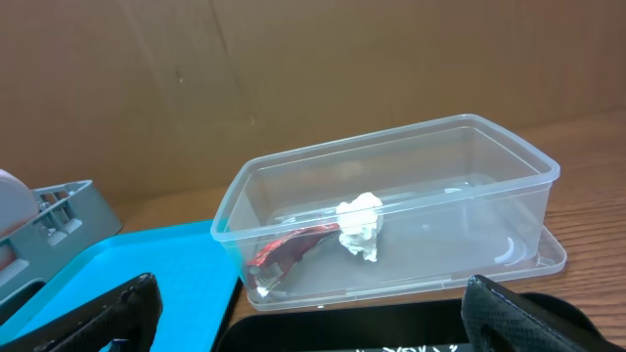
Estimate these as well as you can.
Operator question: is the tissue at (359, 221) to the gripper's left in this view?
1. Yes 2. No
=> 2
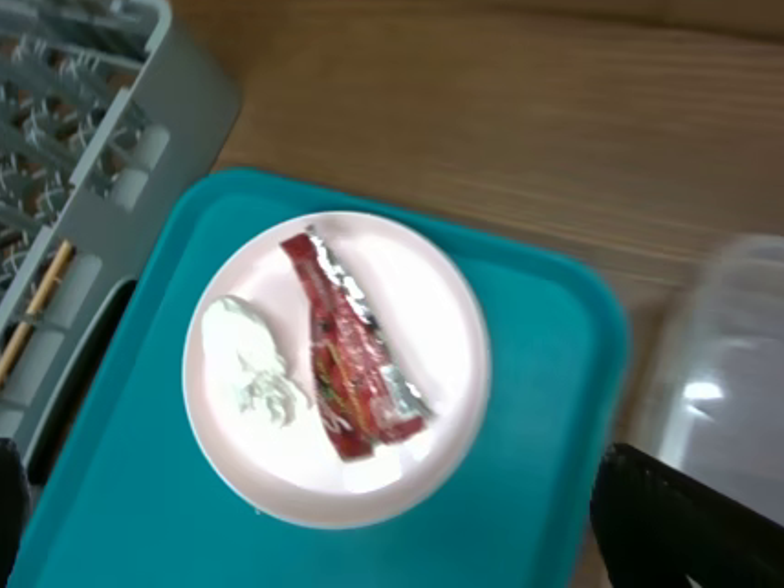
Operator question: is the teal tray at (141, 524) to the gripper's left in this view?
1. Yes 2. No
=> 1
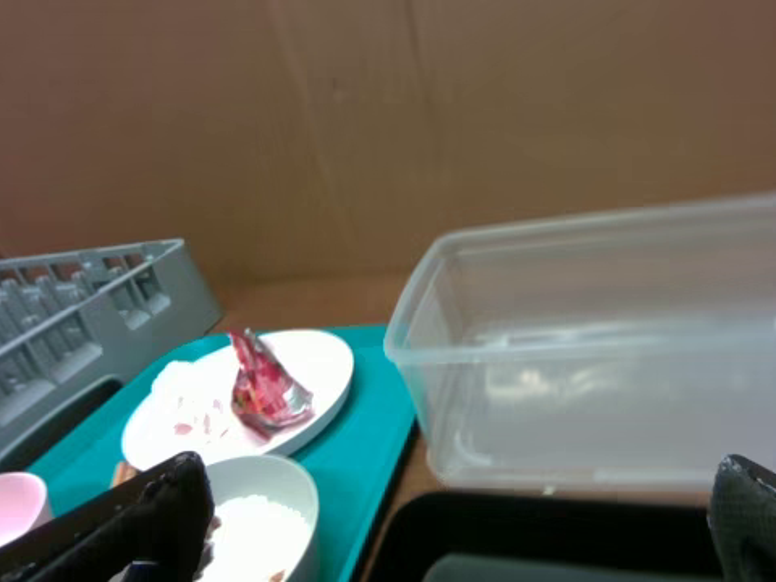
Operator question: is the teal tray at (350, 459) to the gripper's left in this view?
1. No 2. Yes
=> 2
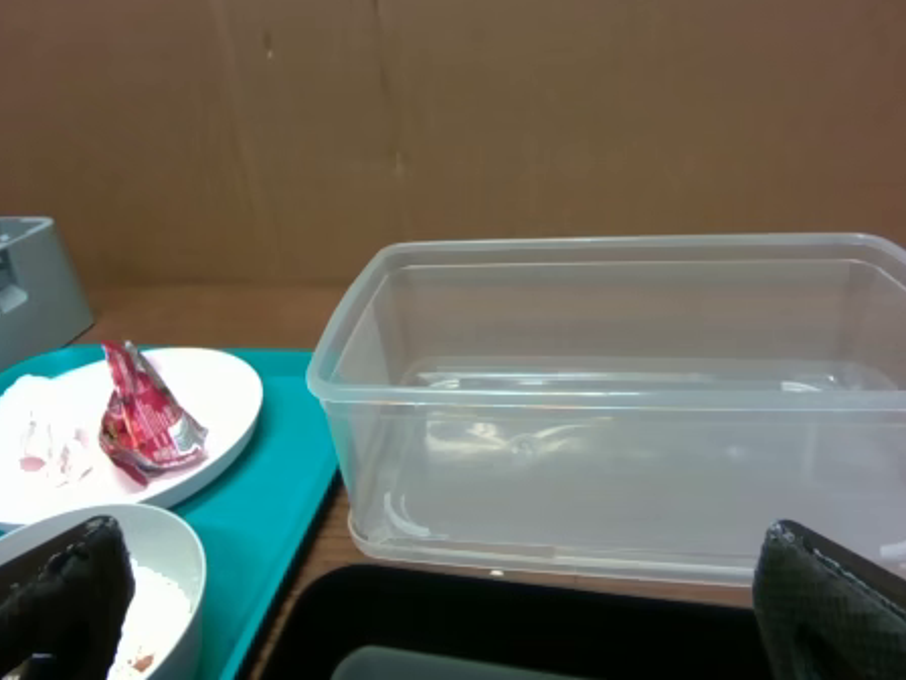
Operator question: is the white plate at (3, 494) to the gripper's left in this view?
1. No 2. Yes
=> 2
